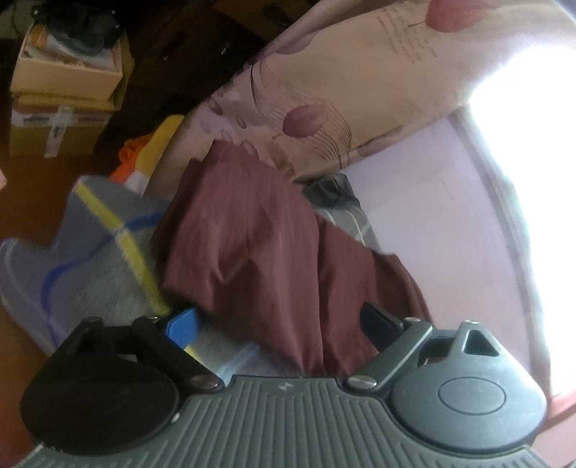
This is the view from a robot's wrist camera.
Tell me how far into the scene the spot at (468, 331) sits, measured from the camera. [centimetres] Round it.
8
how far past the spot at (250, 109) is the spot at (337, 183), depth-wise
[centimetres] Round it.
17
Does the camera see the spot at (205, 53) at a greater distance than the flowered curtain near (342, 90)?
Yep.
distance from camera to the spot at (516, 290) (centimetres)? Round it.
47
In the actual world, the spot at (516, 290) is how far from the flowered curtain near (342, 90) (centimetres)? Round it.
60
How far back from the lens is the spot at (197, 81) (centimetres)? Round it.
64
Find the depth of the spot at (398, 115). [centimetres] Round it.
42
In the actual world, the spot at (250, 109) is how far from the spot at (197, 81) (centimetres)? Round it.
32
